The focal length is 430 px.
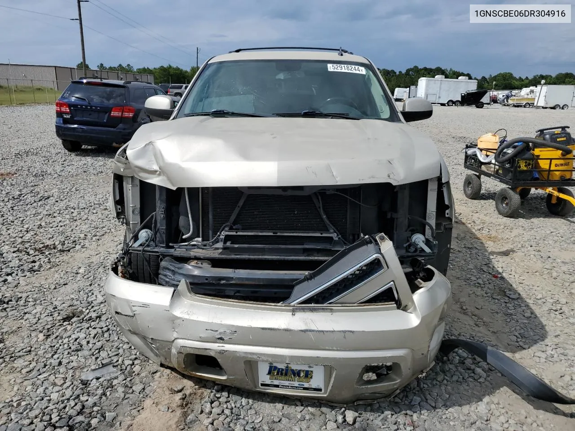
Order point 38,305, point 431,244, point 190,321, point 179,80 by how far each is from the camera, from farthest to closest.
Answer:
1. point 179,80
2. point 38,305
3. point 431,244
4. point 190,321

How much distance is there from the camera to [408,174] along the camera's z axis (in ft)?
7.59

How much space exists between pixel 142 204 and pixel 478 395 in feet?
7.76

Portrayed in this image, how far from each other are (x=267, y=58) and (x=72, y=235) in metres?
3.13

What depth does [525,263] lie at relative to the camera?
4.62 meters

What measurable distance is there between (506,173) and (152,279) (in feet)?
18.1

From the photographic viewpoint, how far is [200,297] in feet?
7.04

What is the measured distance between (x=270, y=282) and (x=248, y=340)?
32 centimetres

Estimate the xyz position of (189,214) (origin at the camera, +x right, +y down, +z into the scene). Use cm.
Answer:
(-58, 0, 254)

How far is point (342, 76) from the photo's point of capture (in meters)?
3.83

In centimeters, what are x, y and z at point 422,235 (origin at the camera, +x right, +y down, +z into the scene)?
(80, 12, 253)

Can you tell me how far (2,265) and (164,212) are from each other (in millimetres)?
2660

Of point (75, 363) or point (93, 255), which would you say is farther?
point (93, 255)

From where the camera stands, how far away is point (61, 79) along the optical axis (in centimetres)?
3872

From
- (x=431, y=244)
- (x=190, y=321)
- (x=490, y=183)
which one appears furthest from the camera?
(x=490, y=183)

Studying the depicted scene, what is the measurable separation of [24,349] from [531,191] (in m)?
7.97

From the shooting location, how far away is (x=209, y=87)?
12.6 feet

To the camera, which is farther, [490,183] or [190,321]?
[490,183]

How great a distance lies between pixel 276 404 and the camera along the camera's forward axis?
2465mm

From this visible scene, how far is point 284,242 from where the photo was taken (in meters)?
2.50

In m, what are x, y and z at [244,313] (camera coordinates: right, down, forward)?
(-0.21, 0.47, 2.05)

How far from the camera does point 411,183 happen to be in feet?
8.56

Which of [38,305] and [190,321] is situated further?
[38,305]
